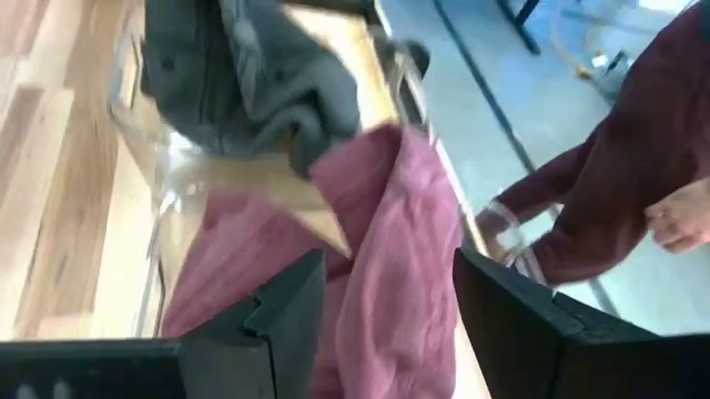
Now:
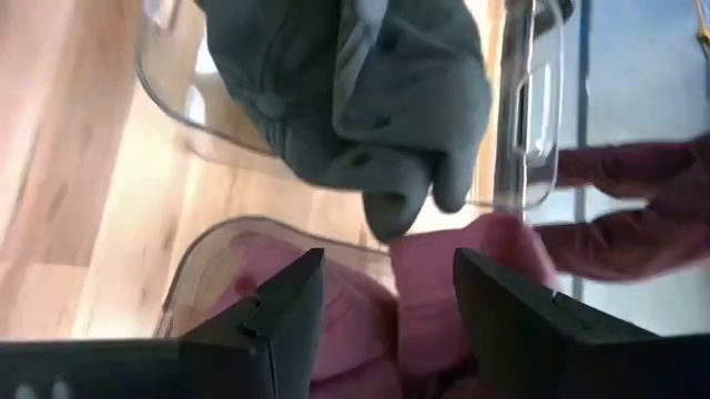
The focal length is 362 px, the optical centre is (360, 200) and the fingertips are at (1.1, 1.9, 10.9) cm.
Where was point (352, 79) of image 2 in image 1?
[252, 82]
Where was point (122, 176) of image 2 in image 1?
[113, 239]
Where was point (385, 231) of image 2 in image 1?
[306, 166]
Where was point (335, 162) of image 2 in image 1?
[257, 137]
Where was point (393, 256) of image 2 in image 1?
[314, 177]
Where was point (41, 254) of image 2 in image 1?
[51, 309]
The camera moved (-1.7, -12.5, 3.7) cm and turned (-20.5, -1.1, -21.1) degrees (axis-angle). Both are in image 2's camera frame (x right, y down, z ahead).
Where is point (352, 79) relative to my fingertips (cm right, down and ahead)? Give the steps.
Same point in image 1: (252, 82)
Lens distortion: small
With the camera's turn undone = (252, 82) rotated by (20.5, 1.1, 21.1) degrees = (323, -125)
Shift in y = -125 - 79 = -204 px
Pixels from centre = -125 - 200 = -325 px
Depth = (focal length × move down - pixels from centre × move ahead) / shift = (362 × (-12.5) - (-325) × 3.7) / (-204) = (-4525 - (-1202.5)) / (-204) = -3322.5 / (-204) = 16.3 cm
Right of the camera = (x - centre x) × depth / focal length = (352 - 360) × 16.3 / 362 = -0.4 cm
Down from the camera = (y - centre y) × depth / focal length = (79 - 200) × 16.3 / 362 = -5.4 cm
From the fingertips = (right, down, depth) - fingertips = (-0.4, -5.4, 16.3) - (1.1, 1.9, 10.9) = (-1.5, -7.3, 5.4) cm
Between the fingers? no
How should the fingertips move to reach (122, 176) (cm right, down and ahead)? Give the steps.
Same point in image 1: (113, 239)
Lens distortion: small
With the camera's turn undone = (113, 239) rotated by (20.5, 1.1, 21.1) degrees = (133, 13)
Shift in y = 13 - 176 = -163 px
Pixels from centre = 13 - 200 = -187 px
Depth = (focal length × move down - pixels from centre × move ahead) / shift = (362 × (-12.5) - (-187) × 3.7) / (-163) = (-4525 - (-691.9)) / (-163) = -3833.1 / (-163) = 23.5 cm
Right of the camera ≈ -15.7 cm
Down from the camera ≈ -1.6 cm
From the fingertips = (right, down, depth) - fingertips = (-15.7, -1.6, 23.5) - (1.1, 1.9, 10.9) = (-16.8, -3.5, 12.6) cm
Between the fingers? no
